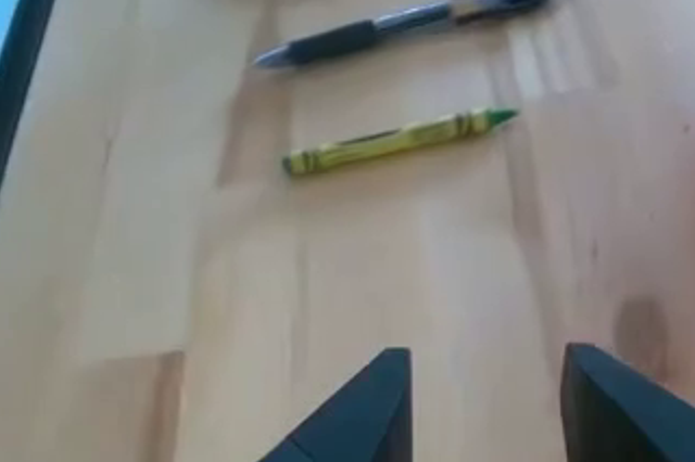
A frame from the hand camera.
Could you estimate how far the yellow-green crayon is from the camera? Report lengths in meters.
0.270

Operator question: how far should I jog the arm left/right and up/down to center on the yellow-green crayon? Report lengths in meters.
left: 0.016; up: 0.004

